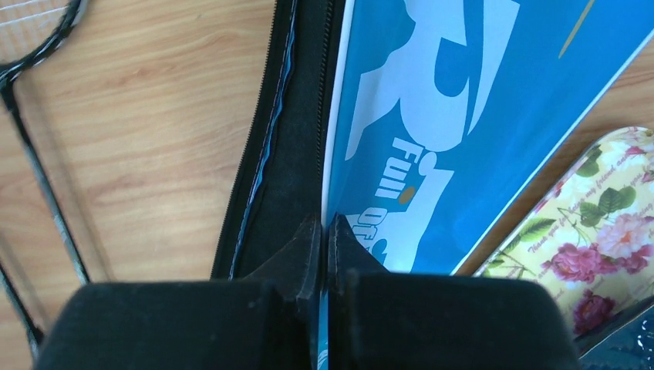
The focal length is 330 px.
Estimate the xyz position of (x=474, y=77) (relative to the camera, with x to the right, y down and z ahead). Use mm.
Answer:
(75, -53, 164)

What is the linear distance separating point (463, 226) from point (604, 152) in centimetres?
10.3

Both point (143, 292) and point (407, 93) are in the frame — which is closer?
point (143, 292)

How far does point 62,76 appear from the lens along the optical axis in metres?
0.237

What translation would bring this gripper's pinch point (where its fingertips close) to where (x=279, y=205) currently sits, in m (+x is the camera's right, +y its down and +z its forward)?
(-0.027, -0.002, 0.095)

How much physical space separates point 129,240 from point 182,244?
4.5 centimetres

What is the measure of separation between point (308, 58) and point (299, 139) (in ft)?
0.175

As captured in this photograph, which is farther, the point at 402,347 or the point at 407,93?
the point at 407,93

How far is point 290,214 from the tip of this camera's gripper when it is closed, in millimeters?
98

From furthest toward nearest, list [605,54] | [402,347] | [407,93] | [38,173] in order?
[38,173]
[605,54]
[407,93]
[402,347]

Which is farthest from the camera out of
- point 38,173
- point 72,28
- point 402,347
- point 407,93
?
point 38,173

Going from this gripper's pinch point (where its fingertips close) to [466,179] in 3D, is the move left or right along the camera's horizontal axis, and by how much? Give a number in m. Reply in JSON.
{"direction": "right", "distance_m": 0.091}

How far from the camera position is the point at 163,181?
25.0cm

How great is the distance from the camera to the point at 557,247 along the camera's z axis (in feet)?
0.761

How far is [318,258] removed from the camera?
9.4cm

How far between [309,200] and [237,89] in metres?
0.093

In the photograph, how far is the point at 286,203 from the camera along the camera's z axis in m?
0.244

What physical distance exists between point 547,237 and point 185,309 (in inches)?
10.38

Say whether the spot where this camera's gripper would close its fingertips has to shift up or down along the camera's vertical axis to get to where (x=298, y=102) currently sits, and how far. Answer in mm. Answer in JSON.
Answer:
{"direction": "up", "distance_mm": 72}

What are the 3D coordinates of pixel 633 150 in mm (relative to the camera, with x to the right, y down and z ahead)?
(200, -21, 211)

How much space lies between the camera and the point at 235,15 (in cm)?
21.6

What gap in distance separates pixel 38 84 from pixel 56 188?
0.260ft

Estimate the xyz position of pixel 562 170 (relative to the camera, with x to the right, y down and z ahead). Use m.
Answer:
(0.163, -0.008, 0.223)

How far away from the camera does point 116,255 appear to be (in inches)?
10.65

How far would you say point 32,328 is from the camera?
0.293 m

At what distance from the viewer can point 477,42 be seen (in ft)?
0.515

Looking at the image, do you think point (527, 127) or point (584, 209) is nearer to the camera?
point (527, 127)
